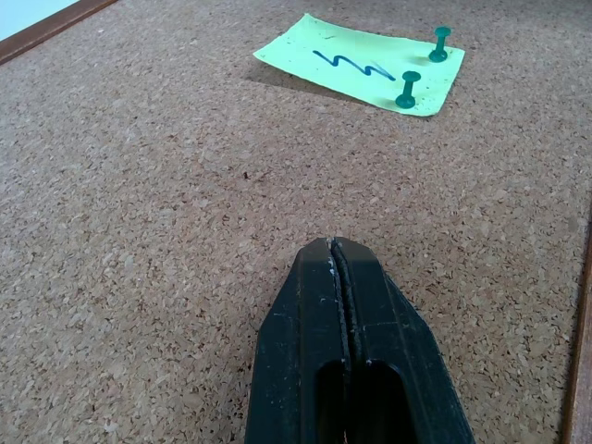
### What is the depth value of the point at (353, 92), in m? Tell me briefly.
Seen from the camera, the point at (353, 92) lies at a depth of 0.153 metres.

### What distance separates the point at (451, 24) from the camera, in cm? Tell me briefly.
In this image, the depth of the point at (451, 24) is roughly 18.2 centimetres.

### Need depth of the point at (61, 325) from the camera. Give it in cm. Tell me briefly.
Looking through the camera, the point at (61, 325) is about 10.0 centimetres away.

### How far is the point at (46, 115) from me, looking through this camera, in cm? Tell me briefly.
The z-distance from the camera to the point at (46, 115) is 15.7 centimetres.

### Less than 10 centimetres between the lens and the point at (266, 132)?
no

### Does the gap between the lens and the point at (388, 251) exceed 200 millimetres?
no

